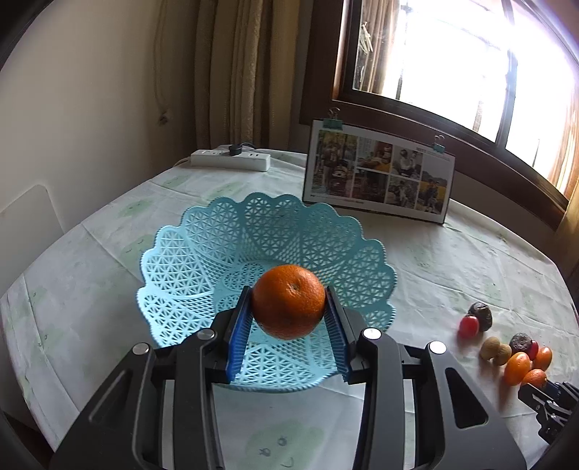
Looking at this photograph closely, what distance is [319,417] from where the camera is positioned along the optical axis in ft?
0.405

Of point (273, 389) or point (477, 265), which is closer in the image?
point (273, 389)

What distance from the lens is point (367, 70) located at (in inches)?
27.13

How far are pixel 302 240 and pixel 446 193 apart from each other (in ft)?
1.052

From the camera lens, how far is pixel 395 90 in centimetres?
71.2

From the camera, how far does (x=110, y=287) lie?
186 mm

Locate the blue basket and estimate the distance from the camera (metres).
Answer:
(202, 260), 0.220 metres

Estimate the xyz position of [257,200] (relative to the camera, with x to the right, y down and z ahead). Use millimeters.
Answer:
(-36, -43, 261)

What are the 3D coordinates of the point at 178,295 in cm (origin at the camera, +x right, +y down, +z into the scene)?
(-9.6, 5.1, 17.5)

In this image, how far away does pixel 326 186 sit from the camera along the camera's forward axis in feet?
1.182

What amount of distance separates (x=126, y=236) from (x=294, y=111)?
72.6cm

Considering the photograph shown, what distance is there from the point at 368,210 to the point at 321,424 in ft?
1.092

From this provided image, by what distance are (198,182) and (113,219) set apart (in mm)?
178

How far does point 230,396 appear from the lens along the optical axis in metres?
0.131

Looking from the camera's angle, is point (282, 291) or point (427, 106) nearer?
point (282, 291)

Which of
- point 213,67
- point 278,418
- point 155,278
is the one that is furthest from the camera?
point 213,67

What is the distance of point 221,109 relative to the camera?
0.680 metres

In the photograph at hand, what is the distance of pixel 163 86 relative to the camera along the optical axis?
0.545m
